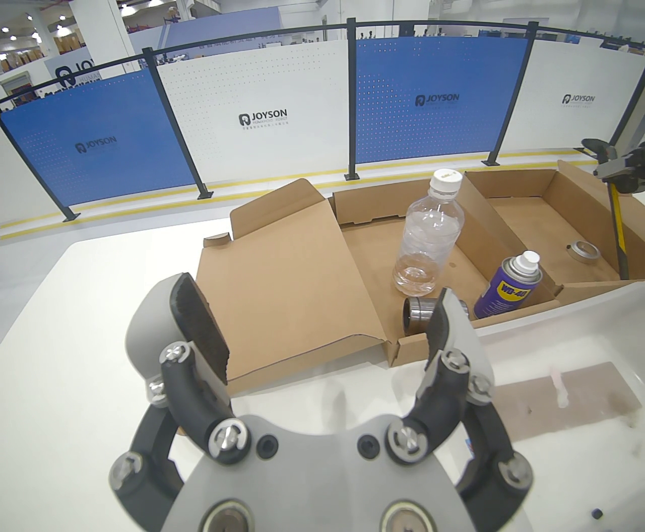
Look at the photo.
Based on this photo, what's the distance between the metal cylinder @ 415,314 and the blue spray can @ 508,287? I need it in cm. Somewhere around 10.9 centimeters.
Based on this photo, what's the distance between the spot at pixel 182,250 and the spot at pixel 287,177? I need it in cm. Somewhere around 202.9 centimeters.
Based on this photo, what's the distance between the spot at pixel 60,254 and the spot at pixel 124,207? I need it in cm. Somewhere around 67.7 centimeters.
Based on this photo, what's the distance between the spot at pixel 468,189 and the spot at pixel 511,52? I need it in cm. Somewhere around 229.3 centimeters.
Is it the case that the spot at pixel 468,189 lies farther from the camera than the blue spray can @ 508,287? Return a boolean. True
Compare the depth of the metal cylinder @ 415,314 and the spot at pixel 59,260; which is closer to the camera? The metal cylinder @ 415,314, by the look of it.
